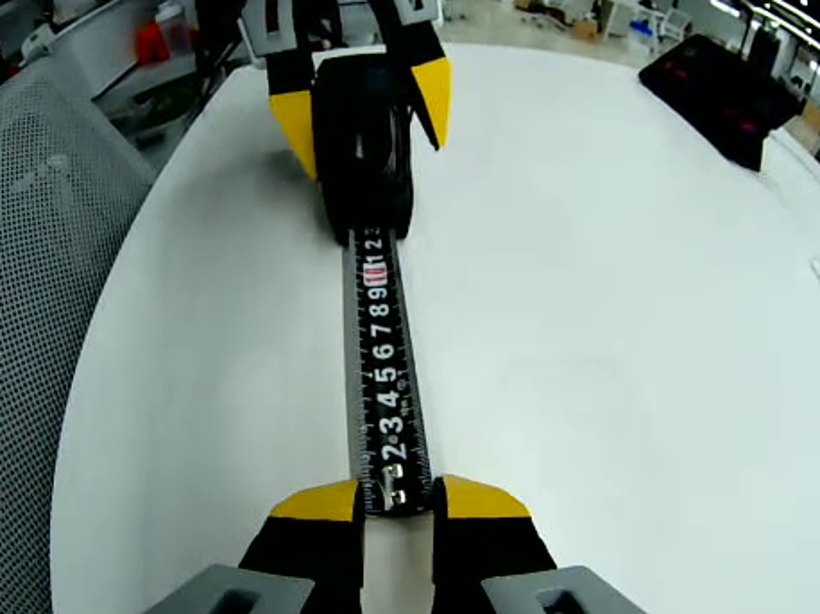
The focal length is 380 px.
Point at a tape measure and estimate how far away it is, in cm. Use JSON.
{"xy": [392, 471], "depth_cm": 11.7}
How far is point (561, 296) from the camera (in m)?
0.170
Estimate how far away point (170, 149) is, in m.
1.204
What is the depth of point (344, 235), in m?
0.197
